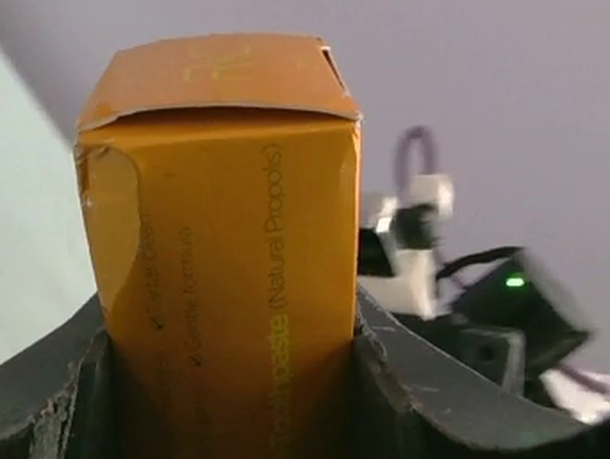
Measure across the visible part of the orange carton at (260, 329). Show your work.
Real span ≈ 3.5 cm
Edge pixels: (109, 329), (352, 329)
Span in the image = 352 − 109 = 243 px
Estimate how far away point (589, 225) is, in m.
0.818
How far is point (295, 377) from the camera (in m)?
0.102
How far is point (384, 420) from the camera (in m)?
0.073
